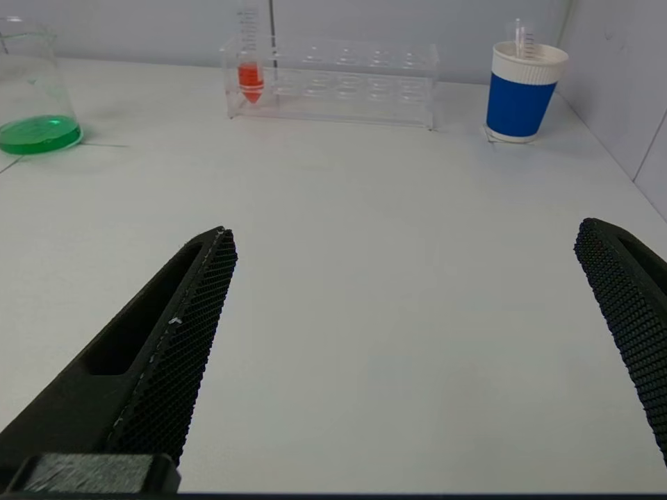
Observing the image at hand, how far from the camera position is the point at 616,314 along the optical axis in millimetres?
100

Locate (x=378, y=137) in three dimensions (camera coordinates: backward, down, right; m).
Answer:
(-0.497, -0.123, 0.050)

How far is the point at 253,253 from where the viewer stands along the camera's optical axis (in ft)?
1.114

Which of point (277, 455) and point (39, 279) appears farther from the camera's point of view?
point (39, 279)

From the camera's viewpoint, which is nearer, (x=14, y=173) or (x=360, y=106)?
(x=14, y=173)

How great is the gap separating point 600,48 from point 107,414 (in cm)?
62.2

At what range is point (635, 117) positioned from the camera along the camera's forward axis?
433mm

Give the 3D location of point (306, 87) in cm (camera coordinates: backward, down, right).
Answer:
(-59.8, -21.3, -3.4)

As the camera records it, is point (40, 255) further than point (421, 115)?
No

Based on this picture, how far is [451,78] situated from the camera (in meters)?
0.664

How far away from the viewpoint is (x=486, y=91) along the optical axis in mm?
621

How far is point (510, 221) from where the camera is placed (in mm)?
374

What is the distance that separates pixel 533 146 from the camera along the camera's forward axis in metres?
0.485

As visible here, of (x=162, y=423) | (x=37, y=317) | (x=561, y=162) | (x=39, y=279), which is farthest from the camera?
(x=561, y=162)

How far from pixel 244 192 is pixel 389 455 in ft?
0.863

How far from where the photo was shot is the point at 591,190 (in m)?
0.414

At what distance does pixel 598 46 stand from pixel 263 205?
44.6 centimetres

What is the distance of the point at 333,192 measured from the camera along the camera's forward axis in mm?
407

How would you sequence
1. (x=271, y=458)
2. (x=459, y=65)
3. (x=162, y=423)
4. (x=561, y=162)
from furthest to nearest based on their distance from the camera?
(x=459, y=65) → (x=561, y=162) → (x=271, y=458) → (x=162, y=423)

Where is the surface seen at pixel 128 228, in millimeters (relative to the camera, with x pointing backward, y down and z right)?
(-364, -17, -158)

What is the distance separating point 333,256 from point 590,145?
0.351 metres

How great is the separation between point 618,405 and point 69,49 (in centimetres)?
81.1

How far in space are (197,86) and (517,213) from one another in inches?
17.57
